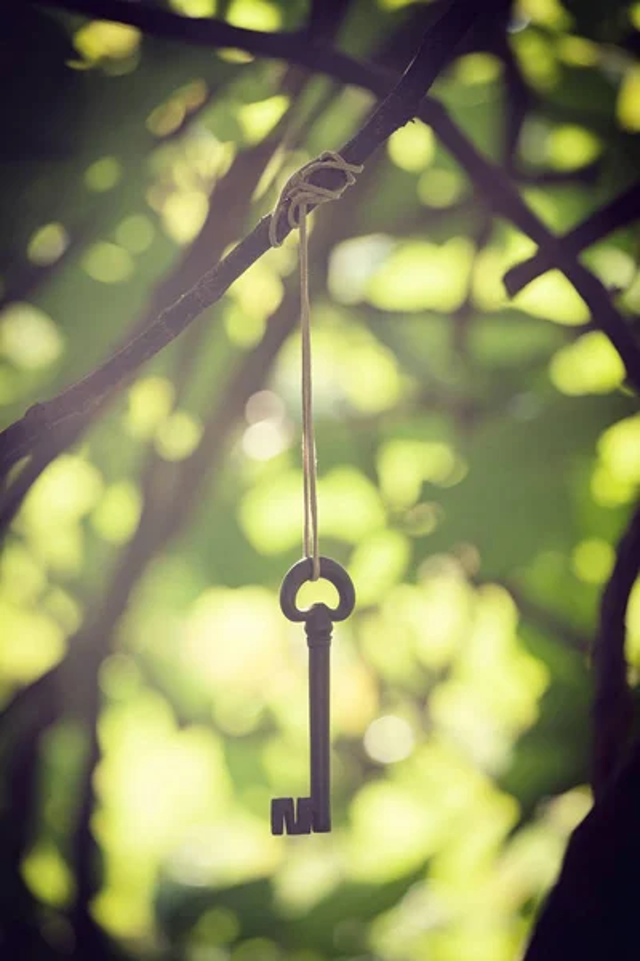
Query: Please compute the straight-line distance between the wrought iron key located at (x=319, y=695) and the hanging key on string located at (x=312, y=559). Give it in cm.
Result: 4.4 centimeters
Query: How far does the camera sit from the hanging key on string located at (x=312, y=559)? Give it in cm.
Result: 37.7 centimeters
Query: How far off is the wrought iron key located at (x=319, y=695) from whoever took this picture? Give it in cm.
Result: 37.8 centimeters
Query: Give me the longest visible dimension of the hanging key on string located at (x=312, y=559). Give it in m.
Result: 0.216 meters
